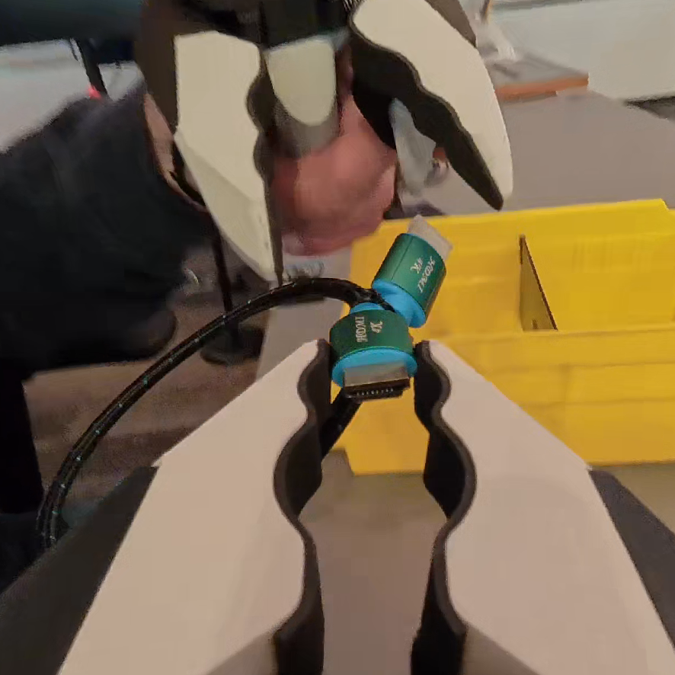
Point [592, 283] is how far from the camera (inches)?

20.1 in.

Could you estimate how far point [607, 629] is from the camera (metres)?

0.065 m.

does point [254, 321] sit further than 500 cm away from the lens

Nope.

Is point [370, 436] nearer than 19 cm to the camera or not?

Nope.

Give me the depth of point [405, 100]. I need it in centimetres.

21.3 cm.

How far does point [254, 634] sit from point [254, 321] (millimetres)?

2176 mm.

